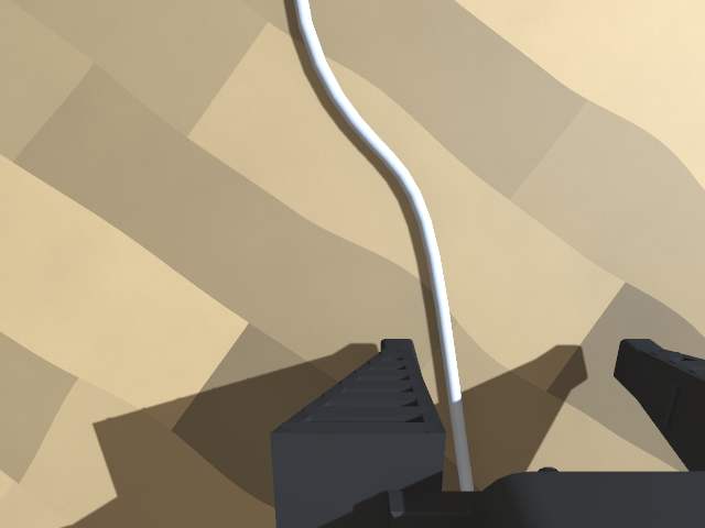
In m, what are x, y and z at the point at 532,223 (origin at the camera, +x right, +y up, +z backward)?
(0.063, 0.014, -0.158)

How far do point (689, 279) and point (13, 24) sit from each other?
24.2cm

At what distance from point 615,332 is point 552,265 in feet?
0.112

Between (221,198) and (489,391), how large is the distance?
114mm

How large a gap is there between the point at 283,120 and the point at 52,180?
0.077 meters

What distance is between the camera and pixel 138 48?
145 mm

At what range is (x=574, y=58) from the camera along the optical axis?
15.4 centimetres

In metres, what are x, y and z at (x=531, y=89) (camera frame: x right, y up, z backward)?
(0.061, 0.059, -0.154)

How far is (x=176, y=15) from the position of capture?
0.145m

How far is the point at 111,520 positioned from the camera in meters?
0.156

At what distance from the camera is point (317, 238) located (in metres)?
0.153

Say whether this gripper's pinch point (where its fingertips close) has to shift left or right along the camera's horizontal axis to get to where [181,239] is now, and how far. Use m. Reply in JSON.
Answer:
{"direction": "left", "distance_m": 0.110}

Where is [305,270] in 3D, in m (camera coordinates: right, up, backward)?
(-0.016, -0.002, -0.154)

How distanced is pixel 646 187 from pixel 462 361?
0.291ft

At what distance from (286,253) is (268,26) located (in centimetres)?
7.4

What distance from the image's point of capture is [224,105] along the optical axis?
148mm

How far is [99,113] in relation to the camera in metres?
0.146

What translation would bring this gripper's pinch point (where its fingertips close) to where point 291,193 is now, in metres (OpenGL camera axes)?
(-0.074, 0.055, -0.003)

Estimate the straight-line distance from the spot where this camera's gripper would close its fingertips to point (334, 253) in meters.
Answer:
0.069

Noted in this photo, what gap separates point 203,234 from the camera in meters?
0.151

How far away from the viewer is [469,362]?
0.525 feet
